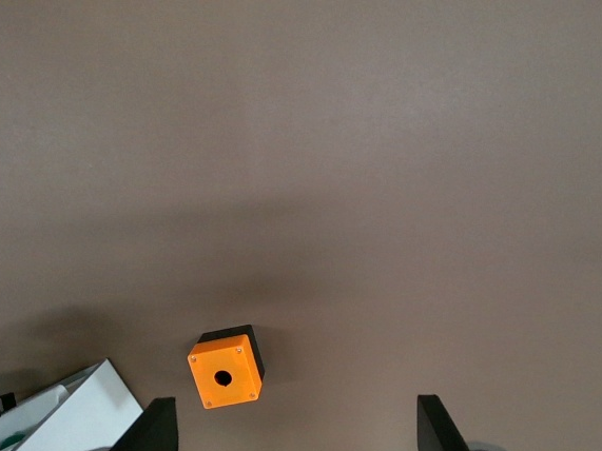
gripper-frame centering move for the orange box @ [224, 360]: Left by 11.0 cm, down by 11.1 cm
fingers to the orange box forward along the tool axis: 33.1 cm
